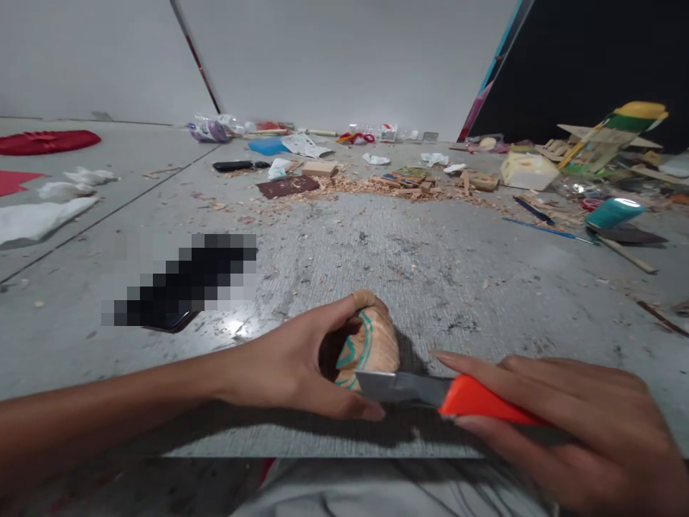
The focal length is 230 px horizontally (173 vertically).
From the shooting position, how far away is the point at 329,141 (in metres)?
0.753

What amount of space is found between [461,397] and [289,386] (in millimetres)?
101

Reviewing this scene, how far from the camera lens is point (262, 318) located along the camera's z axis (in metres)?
0.271

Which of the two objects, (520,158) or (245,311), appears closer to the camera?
(245,311)

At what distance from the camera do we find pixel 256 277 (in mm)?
316

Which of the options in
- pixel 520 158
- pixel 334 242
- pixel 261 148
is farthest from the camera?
pixel 261 148

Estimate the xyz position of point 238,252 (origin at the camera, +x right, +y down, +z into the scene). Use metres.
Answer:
(-0.152, -0.011, 0.351)

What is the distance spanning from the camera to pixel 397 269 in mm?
325

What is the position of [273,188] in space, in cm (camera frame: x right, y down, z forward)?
(-14.5, -19.5, 49.6)

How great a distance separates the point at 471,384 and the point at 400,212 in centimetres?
37.6

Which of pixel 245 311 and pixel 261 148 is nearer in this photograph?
pixel 245 311

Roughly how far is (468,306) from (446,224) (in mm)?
213

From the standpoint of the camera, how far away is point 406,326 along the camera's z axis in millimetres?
259

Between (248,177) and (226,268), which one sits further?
(248,177)

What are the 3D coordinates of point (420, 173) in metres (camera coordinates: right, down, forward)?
(0.186, -0.276, 0.551)

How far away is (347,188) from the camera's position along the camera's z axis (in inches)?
19.84

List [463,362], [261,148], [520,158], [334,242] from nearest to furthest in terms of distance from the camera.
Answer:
[463,362], [334,242], [520,158], [261,148]

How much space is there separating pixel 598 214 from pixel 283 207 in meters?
0.613

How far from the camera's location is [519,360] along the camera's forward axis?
140mm

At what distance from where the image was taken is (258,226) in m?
0.400

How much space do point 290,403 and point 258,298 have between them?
171 mm

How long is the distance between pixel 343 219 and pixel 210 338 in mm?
296

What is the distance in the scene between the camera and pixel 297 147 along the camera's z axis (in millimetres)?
672
